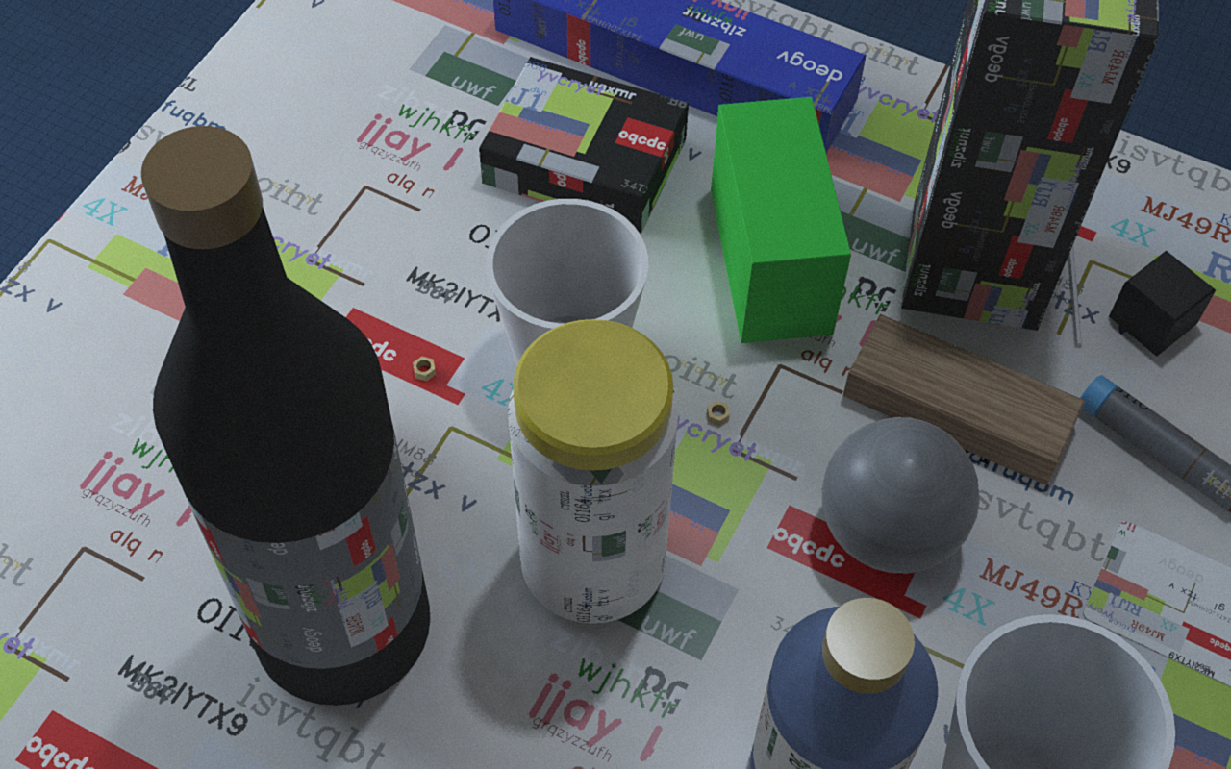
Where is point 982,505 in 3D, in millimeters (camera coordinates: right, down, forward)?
(165, 54, 728)

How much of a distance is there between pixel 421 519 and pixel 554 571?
92 mm

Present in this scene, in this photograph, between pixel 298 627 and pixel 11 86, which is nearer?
pixel 298 627

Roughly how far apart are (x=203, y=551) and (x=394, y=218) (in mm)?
199

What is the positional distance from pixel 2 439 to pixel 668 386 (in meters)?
0.34

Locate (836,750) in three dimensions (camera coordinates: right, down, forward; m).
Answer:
(0.078, 0.129, 0.568)

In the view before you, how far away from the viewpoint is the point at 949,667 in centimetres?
68.6

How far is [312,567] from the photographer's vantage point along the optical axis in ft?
1.86

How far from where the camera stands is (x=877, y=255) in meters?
0.80

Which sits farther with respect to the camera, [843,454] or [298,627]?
[843,454]

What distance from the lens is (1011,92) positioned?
650mm

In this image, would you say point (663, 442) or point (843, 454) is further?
point (843, 454)

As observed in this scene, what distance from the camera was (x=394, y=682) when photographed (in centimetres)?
67.8

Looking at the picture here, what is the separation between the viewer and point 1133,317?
0.77 metres

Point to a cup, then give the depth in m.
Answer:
(565, 268), 0.751 m

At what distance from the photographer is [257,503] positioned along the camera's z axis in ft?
1.72

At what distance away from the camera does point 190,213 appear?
433mm

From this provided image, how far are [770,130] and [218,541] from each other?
0.34m

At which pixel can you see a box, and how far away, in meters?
(1020,151), 0.678 meters
